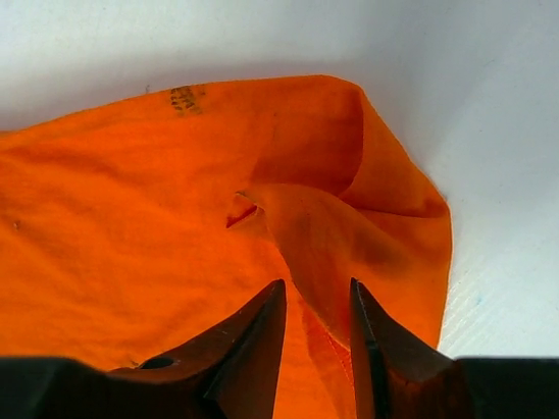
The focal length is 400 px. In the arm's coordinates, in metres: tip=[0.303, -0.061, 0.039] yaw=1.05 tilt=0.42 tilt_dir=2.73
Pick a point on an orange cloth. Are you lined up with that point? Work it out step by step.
Orange cloth: at (151, 209)
Where the gripper would land: (317, 286)
Gap right in the picture ~ -0.073 m
Gap up in the picture ~ 0.020 m
Picture right, in the arm's axes = (cos(yaw), sin(yaw)) = (cos(1.05), sin(1.05)) = (0.498, 0.867)
Picture up, in the arm's axes = (-sin(yaw), cos(yaw)) = (-0.867, 0.498)
Move = gap right * picture right + gap up * picture up = -0.073 * (0.498, 0.867) + 0.020 * (-0.867, 0.498) = (-0.054, -0.053) m
Target = tip + move = (0.303, -0.061) + (-0.054, -0.053) = (0.249, -0.114) m
Length of the move = sqrt((-0.054)**2 + (-0.053)**2) = 0.076 m
Lined up (within 0.02 m)? 0.076 >= 0.02, so no
